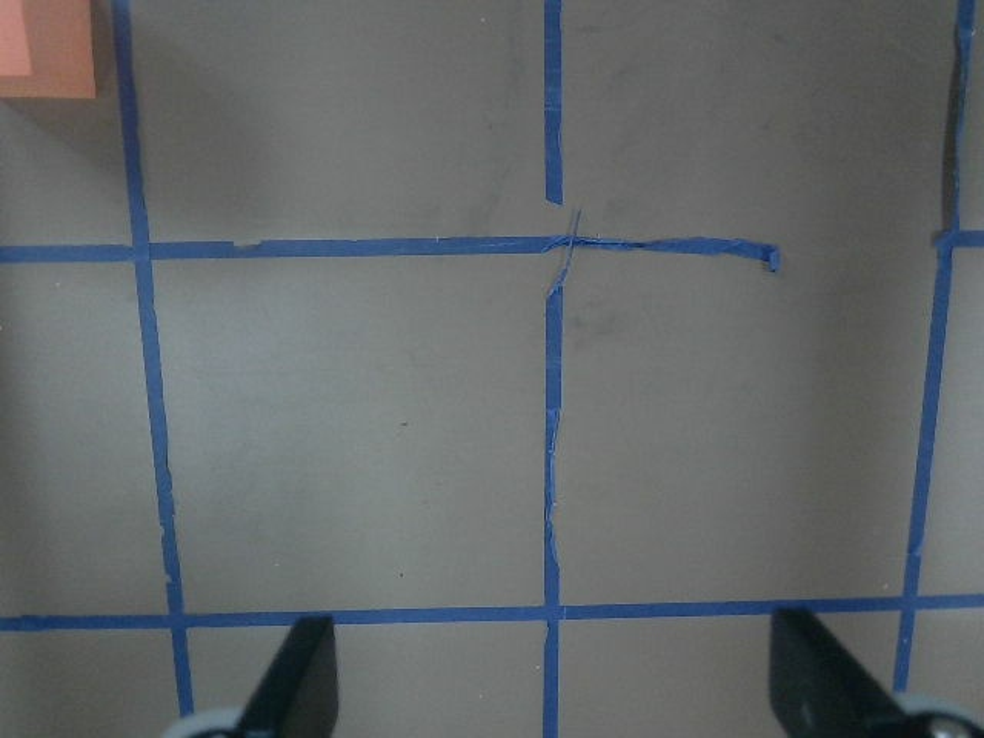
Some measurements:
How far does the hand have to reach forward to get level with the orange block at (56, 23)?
About 22.7 centimeters

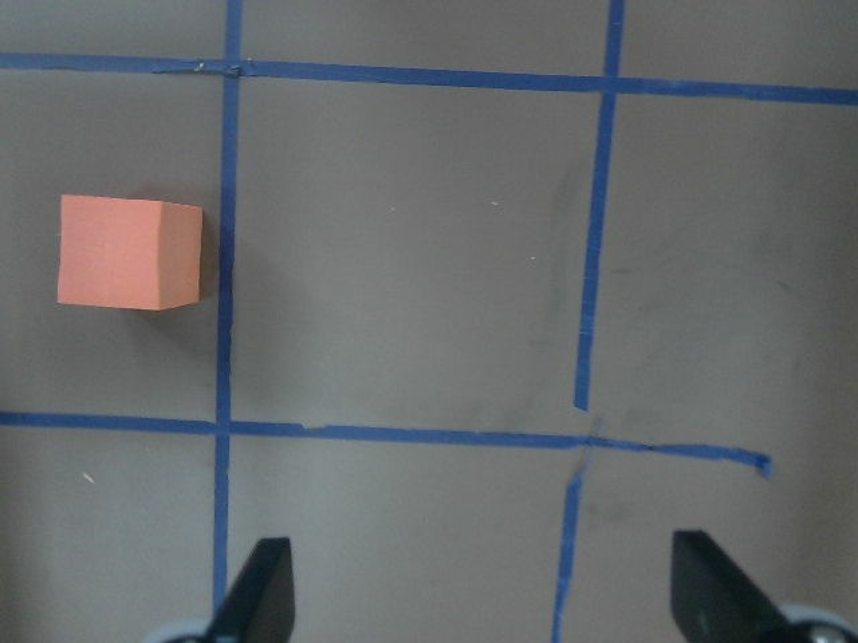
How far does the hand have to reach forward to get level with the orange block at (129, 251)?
About 19.9 centimeters

